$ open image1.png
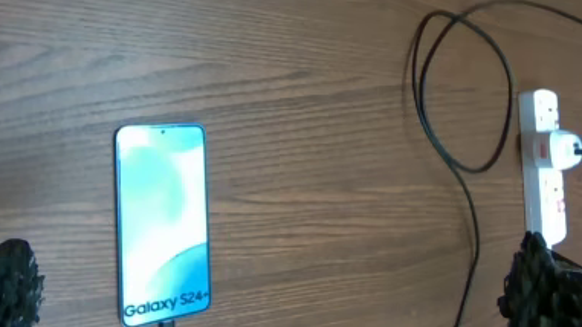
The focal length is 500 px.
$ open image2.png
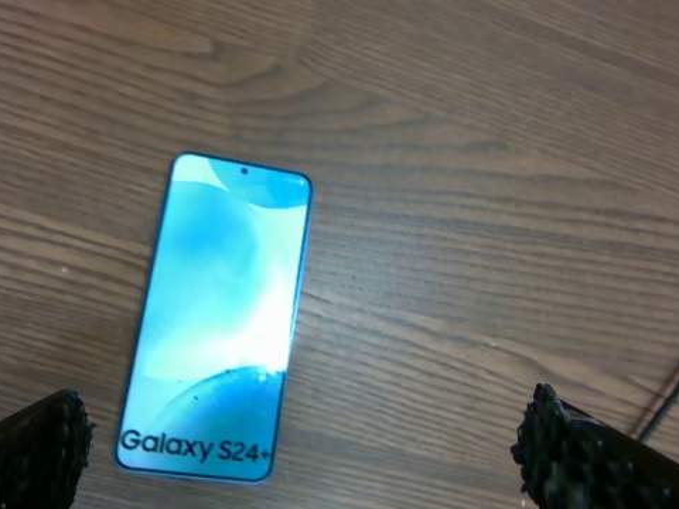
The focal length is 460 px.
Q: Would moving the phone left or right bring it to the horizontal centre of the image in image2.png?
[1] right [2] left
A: [1] right
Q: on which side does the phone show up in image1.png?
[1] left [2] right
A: [1] left
